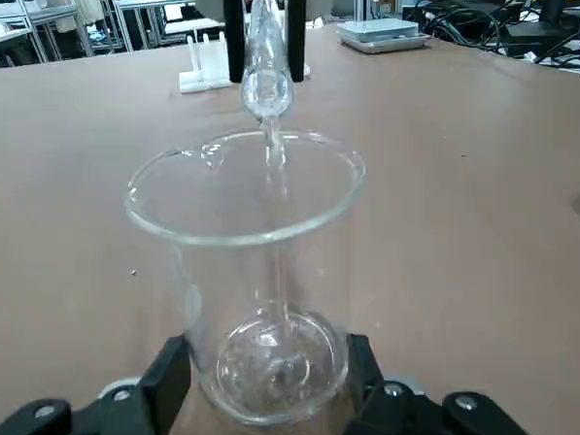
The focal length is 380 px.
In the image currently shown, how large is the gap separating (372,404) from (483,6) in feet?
3.196

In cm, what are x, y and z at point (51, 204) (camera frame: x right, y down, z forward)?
(-20.7, -1.1, 32.5)

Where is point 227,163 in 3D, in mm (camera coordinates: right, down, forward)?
(-32, -28, 197)

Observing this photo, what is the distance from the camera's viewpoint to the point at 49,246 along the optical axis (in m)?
0.271

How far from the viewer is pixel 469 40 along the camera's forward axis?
2.510ft

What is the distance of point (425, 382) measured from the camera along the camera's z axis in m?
0.161

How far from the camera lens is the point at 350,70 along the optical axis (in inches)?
25.36

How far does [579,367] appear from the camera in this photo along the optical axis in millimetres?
160

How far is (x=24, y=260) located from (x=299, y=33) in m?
0.236

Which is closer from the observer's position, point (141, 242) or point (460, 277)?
point (460, 277)

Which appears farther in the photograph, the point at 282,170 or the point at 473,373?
the point at 282,170

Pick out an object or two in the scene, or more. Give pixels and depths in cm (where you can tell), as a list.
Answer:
- beaker (245,241)
- counter (465,270): 21.5 cm

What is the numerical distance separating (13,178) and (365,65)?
558 mm

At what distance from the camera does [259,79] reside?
0.161m

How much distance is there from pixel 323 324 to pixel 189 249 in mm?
82

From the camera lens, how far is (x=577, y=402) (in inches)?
5.83

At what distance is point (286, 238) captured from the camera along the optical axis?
0.706 feet

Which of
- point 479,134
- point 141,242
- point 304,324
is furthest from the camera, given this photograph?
point 479,134
